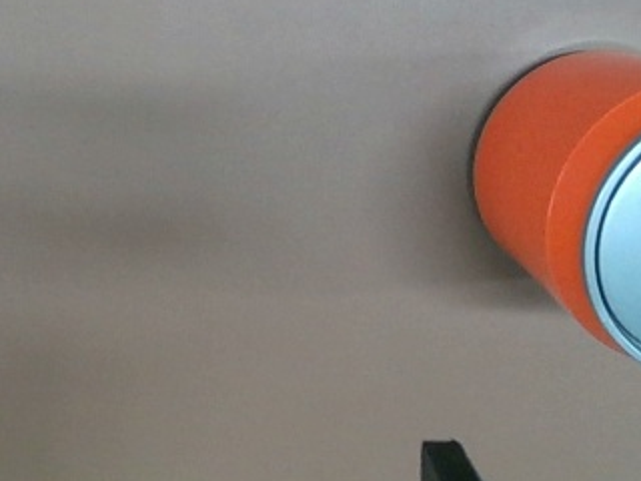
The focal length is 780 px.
<question>Point (x=429, y=313) — depth?</question>
<answer>~67.0 centimetres.</answer>
<question>camera to point (x=89, y=319) distance pls</question>
<answer>~65.3 centimetres.</answer>
<question>How far away does point (x=83, y=393) sit from the point where this was shot?</question>
<answer>~67.4 centimetres.</answer>
<question>Tell me the distance from the viewpoint to point (x=341, y=321).</question>
<answer>~66.7 centimetres.</answer>
<question>Can you tell how far point (x=31, y=331) is from the camera?</question>
<answer>~65.3 centimetres.</answer>
<question>how far point (x=83, y=393) from point (x=5, y=225)</question>
<answer>~16.4 centimetres.</answer>
<question>Would you say point (x=5, y=225) sits under 40 centimetres away from the camera? (yes/no)</question>
<answer>No.</answer>
<question>For this image, determine the depth of point (x=95, y=281).</question>
<answer>~64.2 centimetres.</answer>
